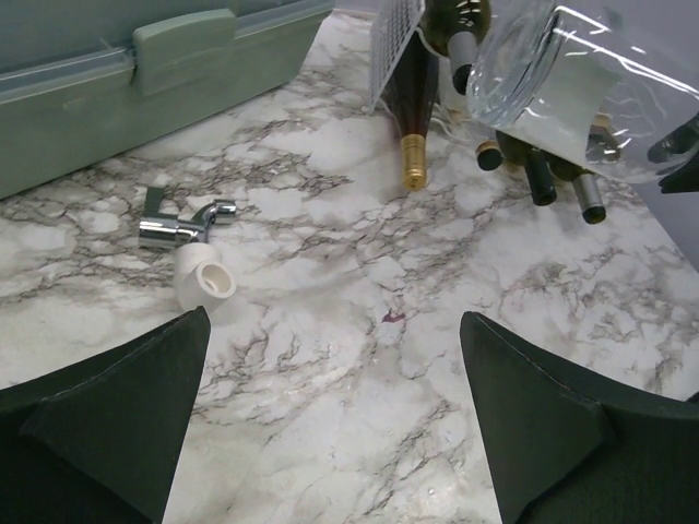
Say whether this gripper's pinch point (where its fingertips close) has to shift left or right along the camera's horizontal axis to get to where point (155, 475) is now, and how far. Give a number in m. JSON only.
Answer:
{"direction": "left", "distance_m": 0.044}

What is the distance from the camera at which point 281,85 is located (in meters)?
0.534

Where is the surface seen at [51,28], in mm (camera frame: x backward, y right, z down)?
(-265, -189, -149)

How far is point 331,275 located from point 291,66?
0.869 ft

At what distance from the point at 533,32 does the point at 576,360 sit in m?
0.373

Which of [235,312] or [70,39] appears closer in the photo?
[70,39]

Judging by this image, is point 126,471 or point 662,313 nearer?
point 126,471

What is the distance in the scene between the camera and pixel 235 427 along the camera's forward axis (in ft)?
1.054

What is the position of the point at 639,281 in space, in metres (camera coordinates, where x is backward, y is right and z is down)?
(-0.617, 0.417, 0.020)

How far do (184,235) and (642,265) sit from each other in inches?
25.40

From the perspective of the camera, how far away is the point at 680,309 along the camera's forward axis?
62.1cm

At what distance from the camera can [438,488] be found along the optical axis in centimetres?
35.6

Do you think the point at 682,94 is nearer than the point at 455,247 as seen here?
Yes

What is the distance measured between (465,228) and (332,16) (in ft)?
1.328

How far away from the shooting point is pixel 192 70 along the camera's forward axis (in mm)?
356

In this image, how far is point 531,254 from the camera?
0.552 meters

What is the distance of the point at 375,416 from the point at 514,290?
0.245m

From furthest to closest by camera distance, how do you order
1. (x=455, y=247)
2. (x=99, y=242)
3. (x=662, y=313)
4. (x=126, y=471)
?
(x=662, y=313), (x=455, y=247), (x=99, y=242), (x=126, y=471)

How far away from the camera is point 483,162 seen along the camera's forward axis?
0.523 m

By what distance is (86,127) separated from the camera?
33.1 cm

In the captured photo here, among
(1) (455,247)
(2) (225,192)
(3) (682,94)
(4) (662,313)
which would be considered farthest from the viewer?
(4) (662,313)

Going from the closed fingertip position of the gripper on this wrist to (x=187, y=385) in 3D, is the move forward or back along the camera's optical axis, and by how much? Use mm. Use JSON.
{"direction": "back", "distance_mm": 19}

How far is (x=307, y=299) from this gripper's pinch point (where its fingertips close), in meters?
0.252

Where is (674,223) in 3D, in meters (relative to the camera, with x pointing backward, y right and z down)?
(-0.726, 0.551, -0.076)

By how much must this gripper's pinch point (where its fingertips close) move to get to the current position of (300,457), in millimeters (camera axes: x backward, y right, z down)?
(-179, -33, 128)

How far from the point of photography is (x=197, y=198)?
0.407 metres

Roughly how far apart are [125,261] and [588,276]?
554 millimetres
